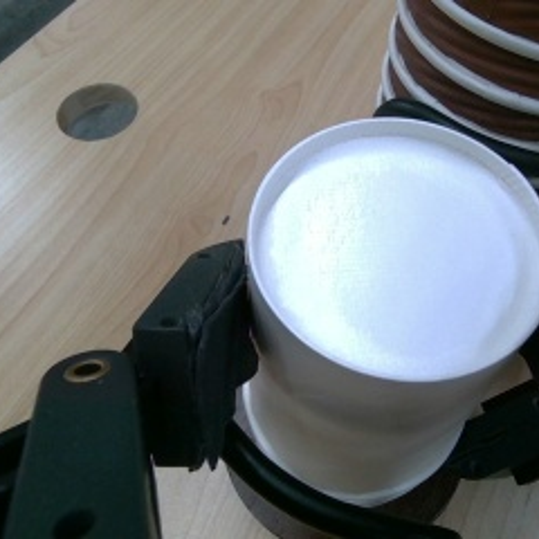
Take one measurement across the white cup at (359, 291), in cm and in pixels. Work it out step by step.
Physical size: about 5.1 cm
Endpoints: (249, 216), (492, 382)
Size in the image = sqrt((492 - 249)^2 + (382 - 216)^2) = 294 px
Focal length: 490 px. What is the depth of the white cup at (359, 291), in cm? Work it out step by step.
Depth = focal length * physical size / size in the image = 490 * 5.1 / 294 = 8.5 cm
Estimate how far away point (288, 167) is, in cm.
9.3
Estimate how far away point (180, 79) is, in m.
0.322
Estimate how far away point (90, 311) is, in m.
0.242
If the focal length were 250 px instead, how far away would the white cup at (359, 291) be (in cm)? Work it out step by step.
Depth = focal length * physical size / size in the image = 250 * 5.1 / 294 = 4.3 cm
